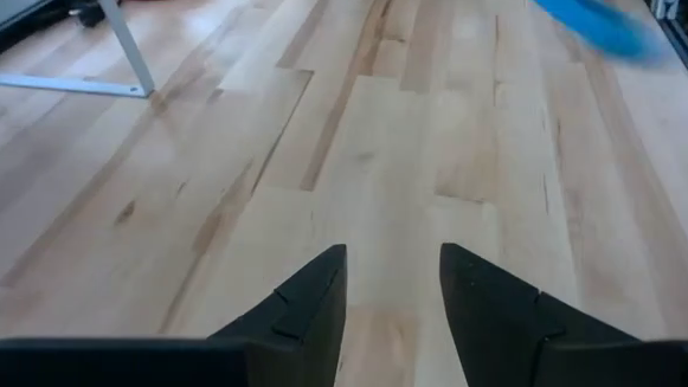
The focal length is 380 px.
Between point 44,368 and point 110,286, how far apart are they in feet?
0.792

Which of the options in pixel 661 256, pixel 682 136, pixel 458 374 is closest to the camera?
pixel 458 374

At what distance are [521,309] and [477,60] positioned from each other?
373 millimetres

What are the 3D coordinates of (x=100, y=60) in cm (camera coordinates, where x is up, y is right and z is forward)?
(14.6, -26.8, 42.9)

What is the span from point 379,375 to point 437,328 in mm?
41

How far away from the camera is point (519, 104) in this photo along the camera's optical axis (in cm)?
33.8

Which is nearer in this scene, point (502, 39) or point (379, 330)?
point (379, 330)

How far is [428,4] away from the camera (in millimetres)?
479

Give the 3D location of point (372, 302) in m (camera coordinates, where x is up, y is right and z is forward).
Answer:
(-0.064, 0.017, 0.225)

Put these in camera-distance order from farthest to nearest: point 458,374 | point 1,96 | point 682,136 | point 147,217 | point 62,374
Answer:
point 1,96
point 682,136
point 147,217
point 458,374
point 62,374

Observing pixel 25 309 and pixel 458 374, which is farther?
pixel 25 309

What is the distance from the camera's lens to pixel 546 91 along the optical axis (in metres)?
0.349

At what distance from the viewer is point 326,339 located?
0.073m

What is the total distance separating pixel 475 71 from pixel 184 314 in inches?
13.00

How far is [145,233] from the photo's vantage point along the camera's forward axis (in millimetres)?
268

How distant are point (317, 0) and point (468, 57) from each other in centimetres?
22.4

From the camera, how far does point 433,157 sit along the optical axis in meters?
0.300

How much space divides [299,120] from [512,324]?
297mm

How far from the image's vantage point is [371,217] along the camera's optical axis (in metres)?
0.266

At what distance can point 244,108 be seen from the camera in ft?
1.172

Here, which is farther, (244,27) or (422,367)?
(244,27)

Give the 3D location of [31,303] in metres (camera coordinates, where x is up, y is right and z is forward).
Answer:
(-0.067, -0.189, 0.239)

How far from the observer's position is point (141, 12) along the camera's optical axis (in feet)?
1.656
